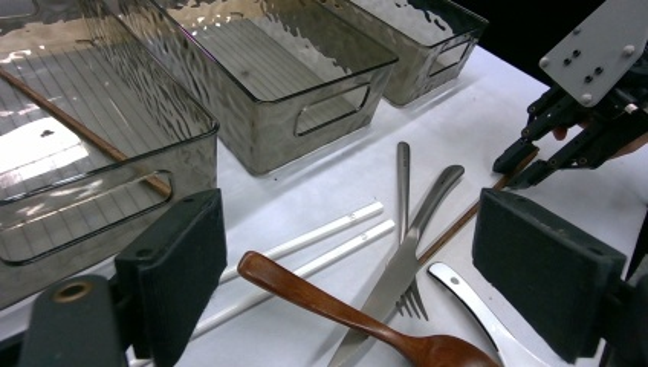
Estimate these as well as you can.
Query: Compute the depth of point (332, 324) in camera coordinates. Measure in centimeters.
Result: 21.2 cm
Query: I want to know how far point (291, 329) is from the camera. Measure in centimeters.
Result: 20.4 cm
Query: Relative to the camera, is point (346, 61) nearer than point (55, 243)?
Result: nope
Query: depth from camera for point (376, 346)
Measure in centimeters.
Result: 20.9 cm
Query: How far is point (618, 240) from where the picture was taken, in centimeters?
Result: 31.9 cm
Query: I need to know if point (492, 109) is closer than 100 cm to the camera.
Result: yep
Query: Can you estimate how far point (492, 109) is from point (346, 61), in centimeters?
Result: 21.4 cm
